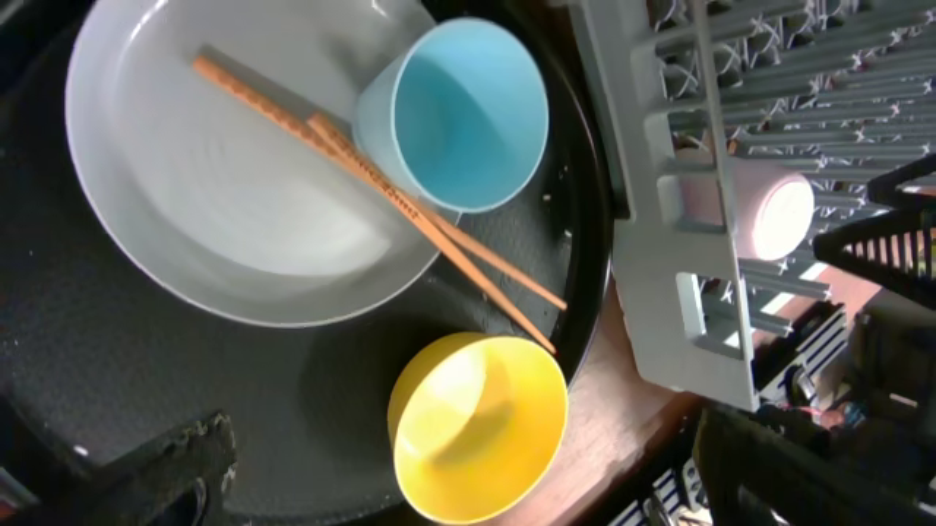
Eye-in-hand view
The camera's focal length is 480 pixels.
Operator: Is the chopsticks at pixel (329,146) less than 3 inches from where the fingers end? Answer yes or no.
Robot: no
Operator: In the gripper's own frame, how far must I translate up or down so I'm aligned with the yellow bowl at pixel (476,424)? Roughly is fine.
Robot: Go 7 inches down.
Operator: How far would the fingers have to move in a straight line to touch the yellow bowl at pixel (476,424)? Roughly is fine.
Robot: It's 10 inches.
